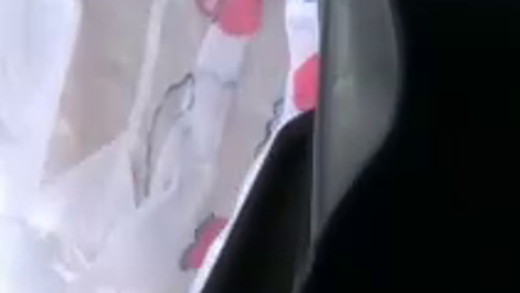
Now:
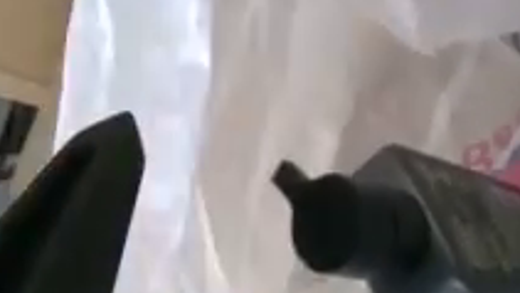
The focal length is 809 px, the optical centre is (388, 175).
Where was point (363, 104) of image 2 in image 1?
out of view
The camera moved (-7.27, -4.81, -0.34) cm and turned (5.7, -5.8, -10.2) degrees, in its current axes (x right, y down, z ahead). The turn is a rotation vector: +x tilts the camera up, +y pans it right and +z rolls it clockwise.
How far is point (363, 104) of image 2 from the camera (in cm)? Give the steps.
In image 1: out of view, so can't triangulate
Depth by eye ~ 42.3 cm
